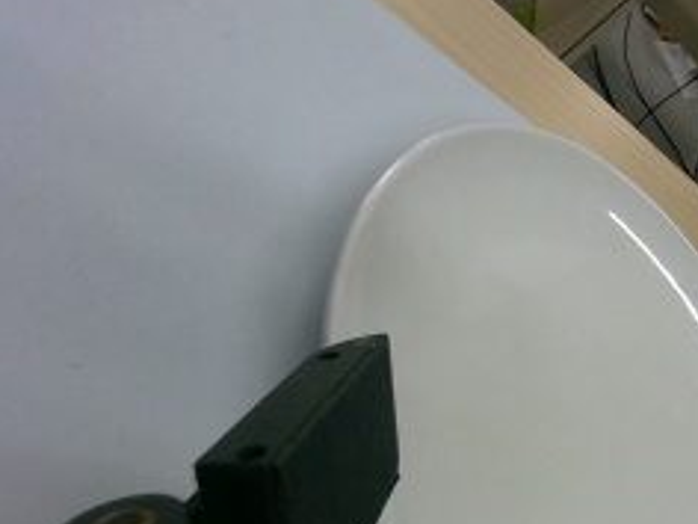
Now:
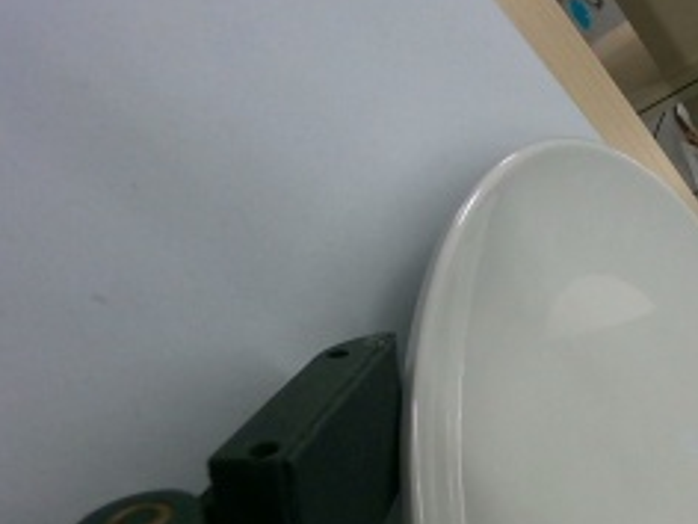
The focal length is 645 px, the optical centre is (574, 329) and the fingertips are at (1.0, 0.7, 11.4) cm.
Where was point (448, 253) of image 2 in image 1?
[347, 256]
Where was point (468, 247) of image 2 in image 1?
[373, 248]
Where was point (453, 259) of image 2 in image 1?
[353, 261]
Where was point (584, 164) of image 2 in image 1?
[486, 146]
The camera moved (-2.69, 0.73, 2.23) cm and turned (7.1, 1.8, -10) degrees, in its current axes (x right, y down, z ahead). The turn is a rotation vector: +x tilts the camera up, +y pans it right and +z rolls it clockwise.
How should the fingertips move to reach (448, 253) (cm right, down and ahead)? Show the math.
Same point in image 1: (347, 256)
Lens distortion: small
With the camera's turn undone = (347, 256) rotated by (-7.1, -1.8, 10) degrees = (336, 295)
Shift in x = 336 - 448 = -112 px
Pixels from centre = 336 - 574 = -238 px
Depth = (focal length × move right - pixels from centre × move ahead) / shift = (645 × (-2.69) - (-238) × 2.23) / (-112) = (-1735.05 - (-530.74)) / (-112) = -1204.31 / (-112) = 10.8 cm
Right of the camera = (x - centre x) × depth / focal length = (448 - 574) × 10.8 / 645 = -2.1 cm
Down from the camera = (y - centre y) × depth / focal length = (253 - 329) × 10.8 / 645 = -1.3 cm
Offset = (right, down, depth) - fingertips = (-2.1, -1.3, 10.8) - (1.0, 0.7, 11.4) = (-3.1, -2.0, -0.6) cm
Between the fingers? no
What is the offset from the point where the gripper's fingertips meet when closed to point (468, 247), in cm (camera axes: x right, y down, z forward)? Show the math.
Same point in image 1: (373, 248)
Lens distortion: small
With the camera's turn undone = (373, 248) rotated by (-7.1, -1.8, 10) degrees = (363, 292)
Shift in x = 363 - 468 = -105 px
Pixels from centre = 363 - 574 = -211 px
Depth = (focal length × move right - pixels from centre × move ahead) / shift = (645 × (-2.69) - (-211) × 2.23) / (-105) = (-1735.05 - (-470.53)) / (-105) = -1264.52 / (-105) = 12.0 cm
Right of the camera = (x - centre x) × depth / focal length = (468 - 574) × 12.0 / 645 = -2.0 cm
Down from the camera = (y - centre y) × depth / focal length = (247 - 329) × 12.0 / 645 = -1.5 cm
Offset = (right, down, depth) - fingertips = (-2.0, -1.5, 12.0) - (1.0, 0.7, 11.4) = (-3.0, -2.2, 0.6) cm
Between the fingers? no
